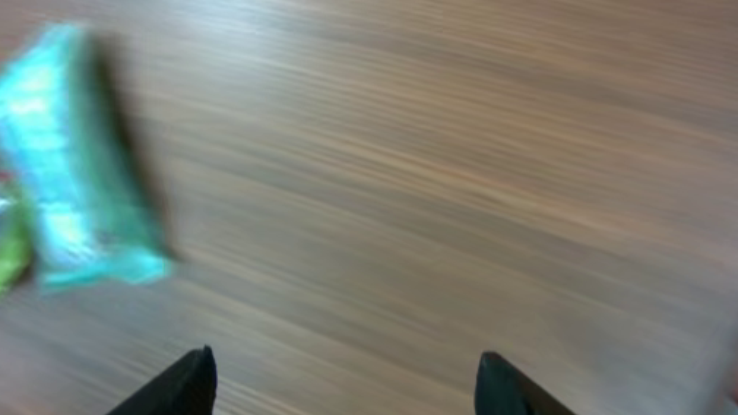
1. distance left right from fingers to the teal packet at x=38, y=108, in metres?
Just about 0.14 m to the left.
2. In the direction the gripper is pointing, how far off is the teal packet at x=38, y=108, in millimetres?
138 mm in the pointing direction.
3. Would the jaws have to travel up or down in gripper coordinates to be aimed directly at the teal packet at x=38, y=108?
The gripper should go up.
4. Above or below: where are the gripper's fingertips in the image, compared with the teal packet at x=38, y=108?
In the image, the gripper's fingertips are below the teal packet at x=38, y=108.
